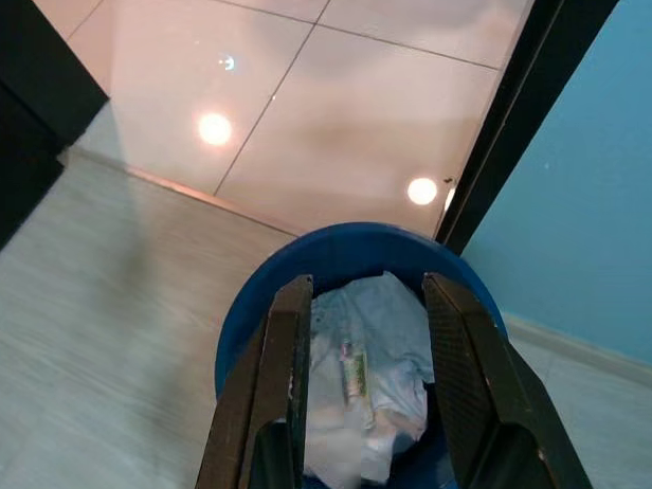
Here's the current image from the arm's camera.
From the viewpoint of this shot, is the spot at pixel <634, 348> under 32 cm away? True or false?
false

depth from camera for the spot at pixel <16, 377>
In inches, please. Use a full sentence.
The z-distance from the camera to the spot at pixel <16, 377> is 28.2 in.

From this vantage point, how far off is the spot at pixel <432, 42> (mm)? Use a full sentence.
Relative to the camera, the spot at pixel <432, 42> sits at a depth of 940 mm.

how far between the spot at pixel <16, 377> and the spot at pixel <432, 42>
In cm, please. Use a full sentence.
The 3D distance between the spot at pixel <16, 377> and the spot at pixel <432, 42> comes to 102.0 cm.

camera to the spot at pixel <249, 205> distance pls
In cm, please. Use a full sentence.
The spot at pixel <249, 205> sits 82.5 cm from the camera.

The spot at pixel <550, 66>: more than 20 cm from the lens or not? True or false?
true

